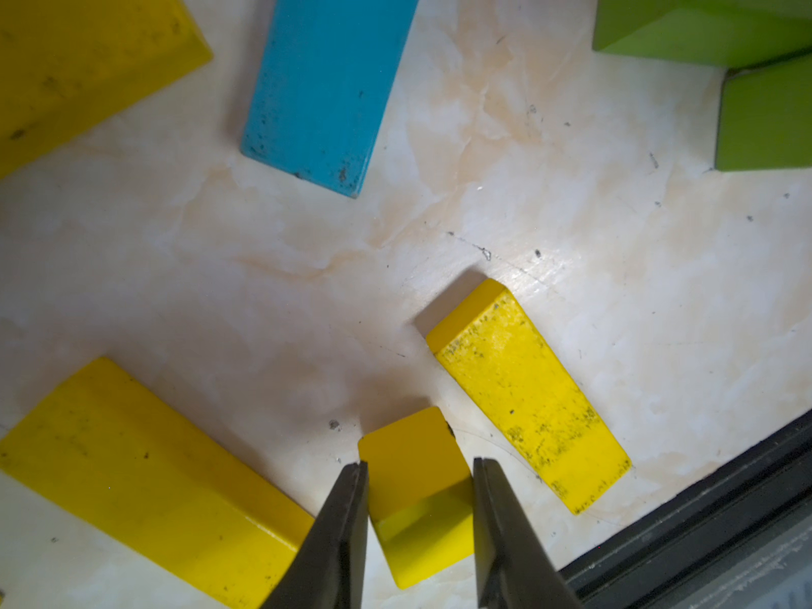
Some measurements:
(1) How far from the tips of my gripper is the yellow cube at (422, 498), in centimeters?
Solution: 0.6 cm
